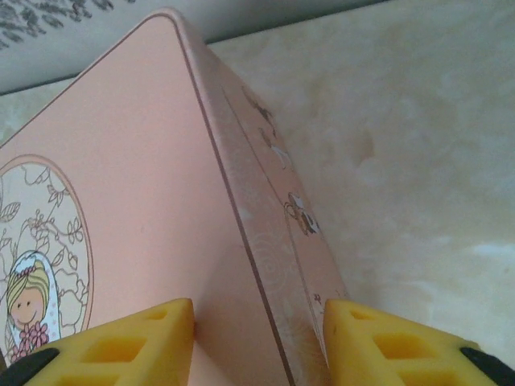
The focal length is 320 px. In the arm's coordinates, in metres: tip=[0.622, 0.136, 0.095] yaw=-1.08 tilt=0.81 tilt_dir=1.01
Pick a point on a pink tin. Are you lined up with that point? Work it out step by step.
Pink tin: pixel (150, 188)
Spot straight below the gripper: (259, 315)
Gap right in the image ≈ -0.038 m
Gap up in the image ≈ 0.042 m
Image right, in the arm's axes = (cos(yaw), sin(yaw)) = (cos(-1.08), sin(-1.08)) = (0.471, -0.882)
Image up, in the arm's axes = (-sin(yaw), cos(yaw)) = (0.882, 0.471)
Move = gap right × image right + gap up × image up = -0.038 × (0.471, -0.882) + 0.042 × (0.882, 0.471) = (0.019, 0.053) m
Target = tip + move = (0.622, 0.136) + (0.019, 0.053) = (0.641, 0.189) m
Length of the move = √(0.019² + 0.053²) = 0.056 m
Lined up (within 0.02 m)? 0.056 ≥ 0.02, so no
